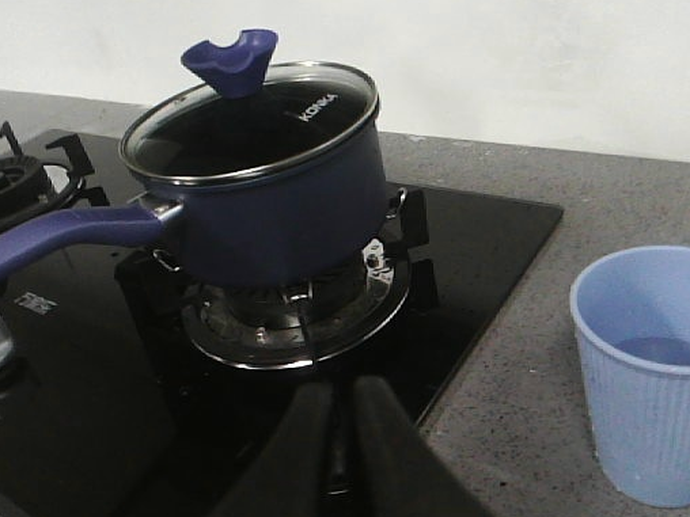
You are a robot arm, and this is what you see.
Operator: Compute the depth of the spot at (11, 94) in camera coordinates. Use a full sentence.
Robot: Relative to the camera, the spot at (11, 94) sits at a depth of 1127 mm.
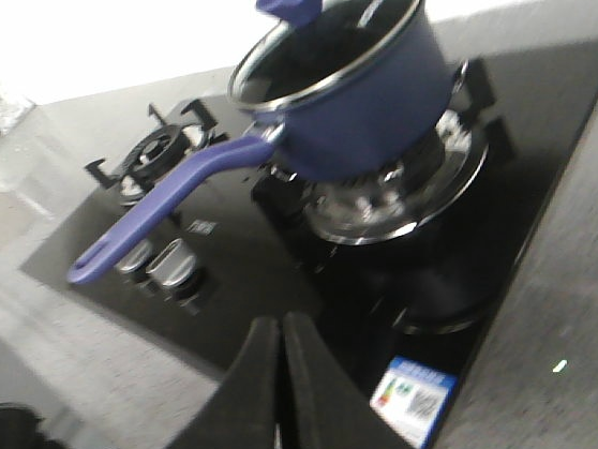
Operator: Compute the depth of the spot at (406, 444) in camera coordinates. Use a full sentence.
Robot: Relative to the camera, the spot at (406, 444) sits at a depth of 66 mm.
